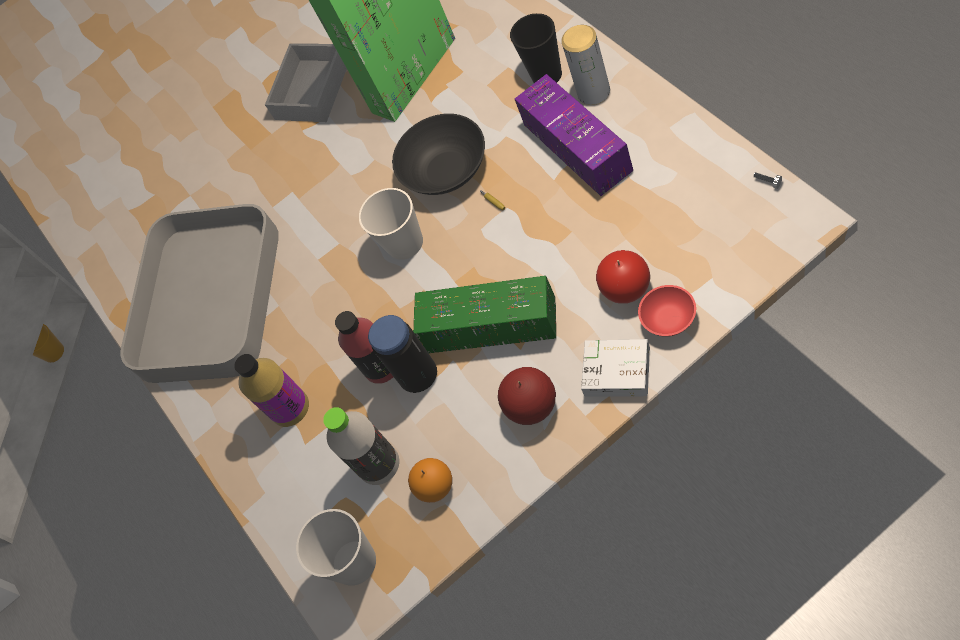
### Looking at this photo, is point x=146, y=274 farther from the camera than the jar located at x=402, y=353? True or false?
True

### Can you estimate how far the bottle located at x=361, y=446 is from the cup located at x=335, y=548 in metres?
They're about 0.16 m apart.

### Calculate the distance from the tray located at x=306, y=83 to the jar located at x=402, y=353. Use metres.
0.68 m or so.

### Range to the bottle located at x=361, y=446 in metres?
1.46 m from the camera.

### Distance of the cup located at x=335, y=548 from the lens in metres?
The depth is 1.52 m.

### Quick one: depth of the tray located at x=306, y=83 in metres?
I'd say 1.96 m.

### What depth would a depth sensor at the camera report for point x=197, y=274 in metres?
The camera is 1.83 m from point x=197, y=274.

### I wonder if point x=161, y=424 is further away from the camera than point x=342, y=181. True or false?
True

